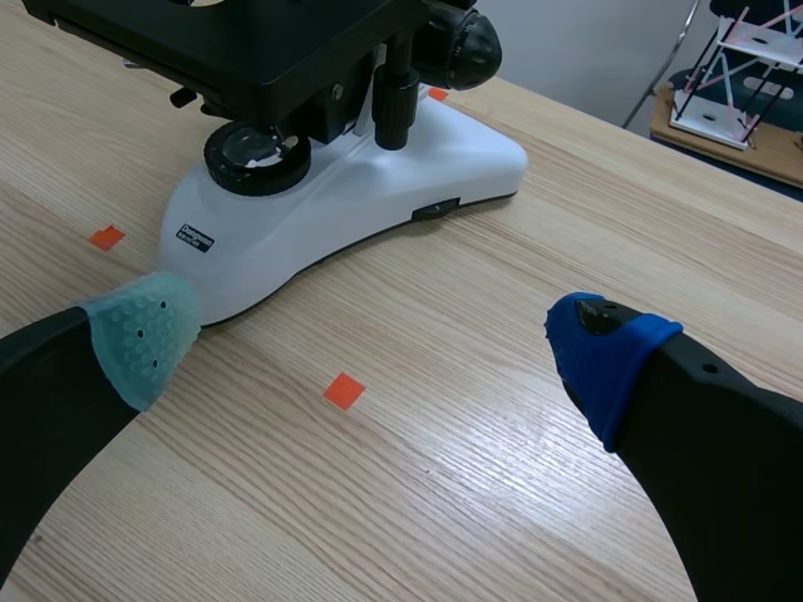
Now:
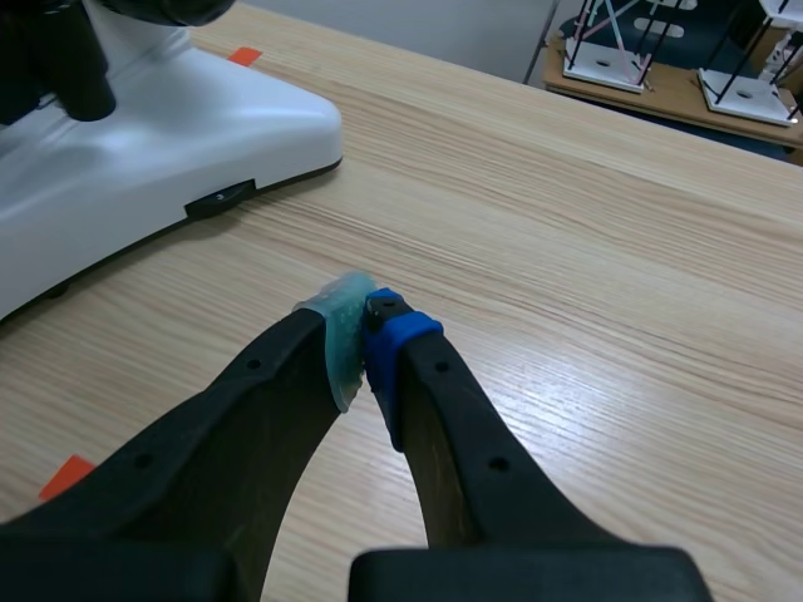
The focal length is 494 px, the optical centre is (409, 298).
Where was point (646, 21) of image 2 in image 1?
[758, 82]
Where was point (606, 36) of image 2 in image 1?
[716, 92]
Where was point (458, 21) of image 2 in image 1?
[571, 62]
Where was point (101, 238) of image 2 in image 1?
[361, 227]
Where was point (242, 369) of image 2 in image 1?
on the gripper
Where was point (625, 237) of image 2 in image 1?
[737, 280]
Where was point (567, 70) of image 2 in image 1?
[674, 121]
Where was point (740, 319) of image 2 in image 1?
out of view
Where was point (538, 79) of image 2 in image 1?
[644, 126]
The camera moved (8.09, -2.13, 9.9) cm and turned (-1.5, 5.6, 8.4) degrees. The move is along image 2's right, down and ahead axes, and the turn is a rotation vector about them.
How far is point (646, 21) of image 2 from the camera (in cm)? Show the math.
In image 1: (758, 82)
Lens distortion: small
With the camera's turn undone = (758, 82) rotated by (1.5, -5.6, -8.4) degrees = (660, 36)
Disparity in y = 36 - 21 = 15 px
Pixels from centre = 36 - 298 = -262 px
Depth = (focal length * move down - pixels from centre * move ahead) / disparity = (494 * (-2.13) - (-262) * 9.9) / 15 = (-1052.22 - (-2593.8)) / 15 = 1541.58 / 15 = 102.8 cm
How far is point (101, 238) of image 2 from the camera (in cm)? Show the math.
In image 1: (361, 227)
Lens distortion: small
With the camera's turn undone = (361, 227) rotated by (1.5, -5.6, -8.4) degrees = (300, 224)
Disparity in x = 300 - 101 = 199 px
Pixels from centre = 300 - 409 = -109 px
Depth = (focal length * move right - pixels from centre * move ahead) / disparity = (494 * 8.09 - (-109) * 9.9) / 199 = (3996.46 - (-1079.1)) / 199 = 5075.56 / 199 = 25.5 cm
